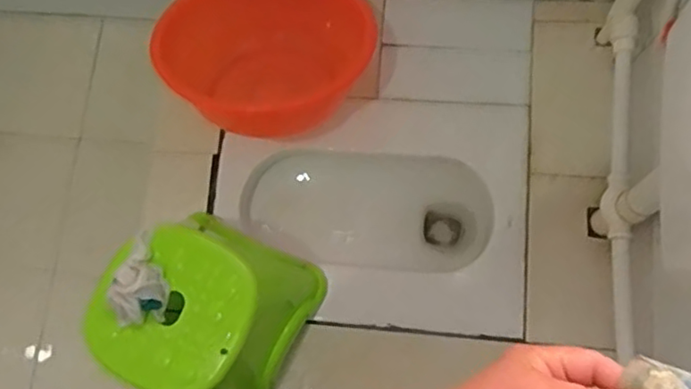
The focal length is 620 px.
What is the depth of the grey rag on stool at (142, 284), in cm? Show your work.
Opposite edges: (141, 231), (141, 324)
True size across the line of sight: about 12.6 cm
Apparent size = 324 - 231 = 93 px
Distance from the camera = focal length * true size / apparent size = 620 * 12.6 / 93 = 84.0 cm
